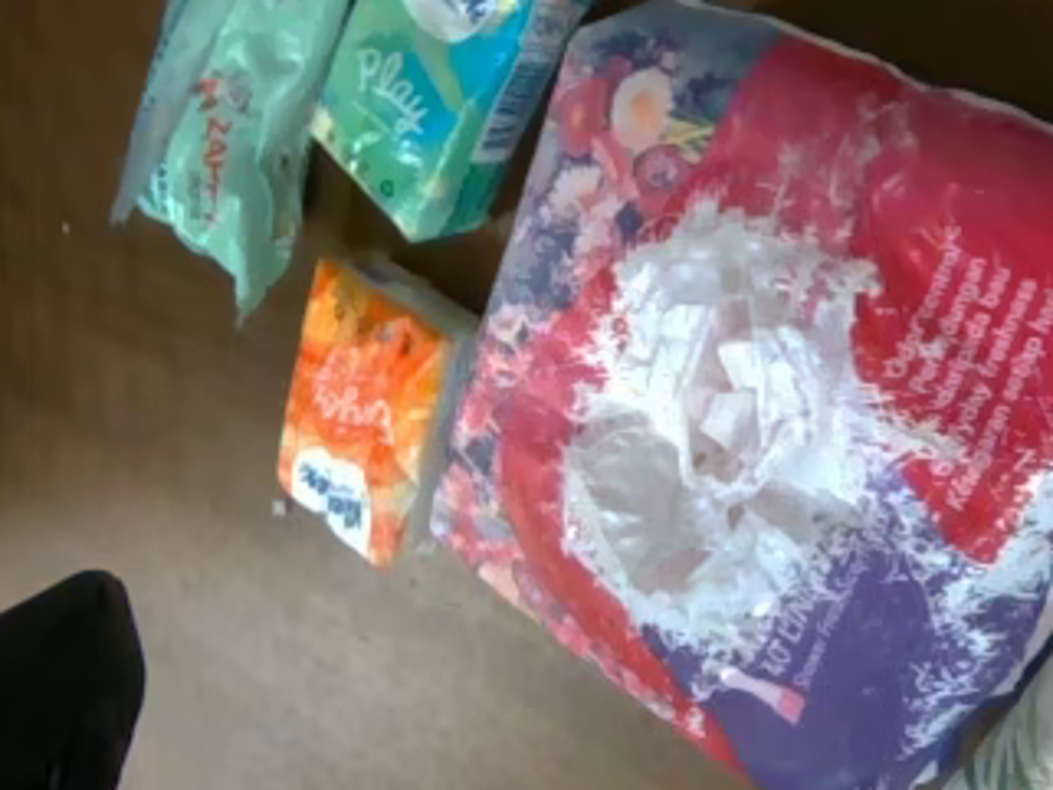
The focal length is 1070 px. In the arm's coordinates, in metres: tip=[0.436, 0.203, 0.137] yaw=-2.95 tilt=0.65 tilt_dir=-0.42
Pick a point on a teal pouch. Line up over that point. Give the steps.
Teal pouch: at (470, 4)
Going straight down, the gripper lands at: (953, 434)
Offset right in the picture: about -0.129 m
Offset up in the picture: about 0.081 m
Picture right, in the arm's axes = (cos(yaw), sin(yaw)) = (cos(-2.95), sin(-2.95)) = (-0.982, -0.190)
Picture up, in the arm's axes = (-sin(yaw), cos(yaw)) = (0.190, -0.982)
Move = offset right * picture right + offset up * picture up = -0.129 * (-0.982, -0.190) + 0.081 * (0.190, -0.982) = (0.142, -0.055) m
New position = tip + move = (0.436, 0.203) + (0.142, -0.055) = (0.578, 0.148) m
Distance to move = sqrt(0.142^2 + (-0.055)^2) = 0.152 m
Lined up to begin with (within 0.02 m)? 0.152 >= 0.02, so no
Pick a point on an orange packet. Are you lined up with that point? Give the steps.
Orange packet: at (385, 332)
Going straight down, the gripper lands at: (953, 434)
Offset right in the picture: about -0.162 m
Offset up in the picture: about -0.002 m
Picture right, in the arm's axes = (cos(yaw), sin(yaw)) = (cos(-2.95), sin(-2.95)) = (-0.982, -0.190)
Picture up, in the arm's axes = (-sin(yaw), cos(yaw)) = (0.190, -0.982)
Move = offset right * picture right + offset up * picture up = -0.162 * (-0.982, -0.190) + (-0.002) * (0.190, -0.982) = (0.159, 0.033) m
New position = tip + move = (0.436, 0.203) + (0.159, 0.033) = (0.595, 0.236) m
Distance to move = sqrt(0.159^2 + 0.033^2) = 0.162 m
Lined up (within 0.02 m)? 0.162 >= 0.02, so no
